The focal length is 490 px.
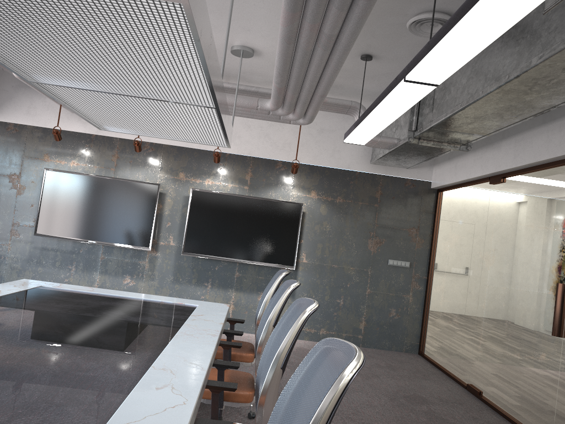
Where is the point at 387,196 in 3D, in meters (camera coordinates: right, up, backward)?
(1.54, 0.23, -7.22)

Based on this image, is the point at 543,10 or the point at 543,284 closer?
the point at 543,10

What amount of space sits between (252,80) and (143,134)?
1.78 metres

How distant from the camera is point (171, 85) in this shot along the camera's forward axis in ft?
10.3

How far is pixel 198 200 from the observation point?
22.8ft

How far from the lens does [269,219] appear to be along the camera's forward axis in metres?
6.98

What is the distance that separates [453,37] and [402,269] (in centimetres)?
531

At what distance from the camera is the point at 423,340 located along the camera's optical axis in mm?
7086

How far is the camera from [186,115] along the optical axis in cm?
396

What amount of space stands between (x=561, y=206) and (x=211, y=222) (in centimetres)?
435

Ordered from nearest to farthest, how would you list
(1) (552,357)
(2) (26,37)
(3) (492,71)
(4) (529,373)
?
(2) (26,37) < (3) (492,71) < (1) (552,357) < (4) (529,373)

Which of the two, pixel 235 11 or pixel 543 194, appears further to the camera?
pixel 543 194

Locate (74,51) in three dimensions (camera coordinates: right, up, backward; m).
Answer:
(-1.15, 0.89, -2.72)

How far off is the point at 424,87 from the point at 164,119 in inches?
89.5

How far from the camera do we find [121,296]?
4.24 meters

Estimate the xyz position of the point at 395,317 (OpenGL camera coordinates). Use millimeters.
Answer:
(1649, -1544, -7152)

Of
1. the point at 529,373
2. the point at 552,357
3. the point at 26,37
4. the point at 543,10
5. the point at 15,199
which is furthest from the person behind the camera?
the point at 15,199

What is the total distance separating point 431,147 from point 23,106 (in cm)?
562

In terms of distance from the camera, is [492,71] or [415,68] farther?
[492,71]

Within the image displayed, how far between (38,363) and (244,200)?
4.90m

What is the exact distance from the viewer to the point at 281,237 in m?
6.98

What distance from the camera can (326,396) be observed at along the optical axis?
1.18m

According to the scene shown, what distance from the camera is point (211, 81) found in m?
2.88
